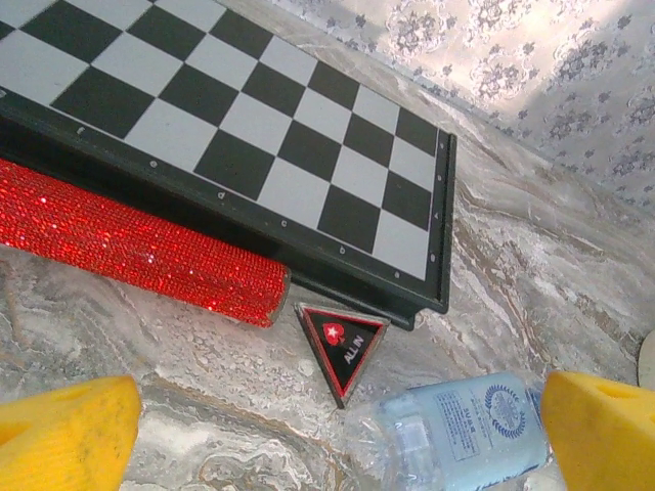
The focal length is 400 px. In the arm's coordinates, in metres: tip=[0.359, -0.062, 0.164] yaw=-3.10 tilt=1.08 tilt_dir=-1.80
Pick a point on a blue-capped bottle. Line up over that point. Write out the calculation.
Blue-capped bottle: at (469, 434)
Spot straight below the gripper: (212, 452)
Gap right in the image ~ 0.117 m
Gap up in the image ~ 0.009 m
Image right, in the arm's axes = (cos(yaw), sin(yaw)) = (cos(-3.10), sin(-3.10)) = (-0.999, -0.042)
Image up, in the arm's axes = (-sin(yaw), cos(yaw)) = (0.042, -0.999)
Move = gap right * image right + gap up * image up = 0.117 * (-0.999, -0.042) + 0.009 * (0.042, -0.999) = (-0.117, -0.014) m
Goal = tip + move = (0.359, -0.062) + (-0.117, -0.014) = (0.242, -0.076) m
Distance to move = sqrt((-0.117)**2 + (-0.014)**2) = 0.118 m
Lined up to begin with (within 0.02 m)? 0.118 >= 0.02, so no
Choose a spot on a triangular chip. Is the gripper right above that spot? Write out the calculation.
Triangular chip: at (344, 338)
Spot straight below the gripper: (212, 452)
Gap right in the image ~ 0.071 m
Gap up in the image ~ 0.069 m
Image right, in the arm's axes = (cos(yaw), sin(yaw)) = (cos(-3.10), sin(-3.10)) = (-0.999, -0.042)
Image up, in the arm's axes = (-sin(yaw), cos(yaw)) = (0.042, -0.999)
Move = gap right * image right + gap up * image up = 0.071 * (-0.999, -0.042) + 0.069 * (0.042, -0.999) = (-0.068, -0.072) m
Goal = tip + move = (0.359, -0.062) + (-0.068, -0.072) = (0.291, -0.134) m
Distance to move = sqrt((-0.068)**2 + (-0.072)**2) = 0.099 m
Lined up (within 0.02 m)? 0.099 >= 0.02, so no
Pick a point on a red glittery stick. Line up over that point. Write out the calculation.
Red glittery stick: at (55, 220)
Spot straight below the gripper: (212, 452)
Gap right in the image ~ -0.096 m
Gap up in the image ~ 0.091 m
Image right, in the arm's axes = (cos(yaw), sin(yaw)) = (cos(-3.10), sin(-3.10)) = (-0.999, -0.042)
Image up, in the arm's axes = (-sin(yaw), cos(yaw)) = (0.042, -0.999)
Move = gap right * image right + gap up * image up = -0.096 * (-0.999, -0.042) + 0.091 * (0.042, -0.999) = (0.100, -0.087) m
Goal = tip + move = (0.359, -0.062) + (0.100, -0.087) = (0.459, -0.149) m
Distance to move = sqrt(0.100**2 + (-0.087)**2) = 0.133 m
Lined up to begin with (within 0.02 m)? 0.133 >= 0.02, so no
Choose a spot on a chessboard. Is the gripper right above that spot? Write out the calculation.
Chessboard: at (178, 94)
Spot straight below the gripper: (212, 452)
Gap right in the image ~ -0.062 m
Gap up in the image ~ 0.194 m
Image right, in the arm's axes = (cos(yaw), sin(yaw)) = (cos(-3.10), sin(-3.10)) = (-0.999, -0.042)
Image up, in the arm's axes = (-sin(yaw), cos(yaw)) = (0.042, -0.999)
Move = gap right * image right + gap up * image up = -0.062 * (-0.999, -0.042) + 0.194 * (0.042, -0.999) = (0.070, -0.191) m
Goal = tip + move = (0.359, -0.062) + (0.070, -0.191) = (0.429, -0.253) m
Distance to move = sqrt(0.070**2 + (-0.191)**2) = 0.203 m
Lined up (within 0.02 m)? 0.203 >= 0.02, so no
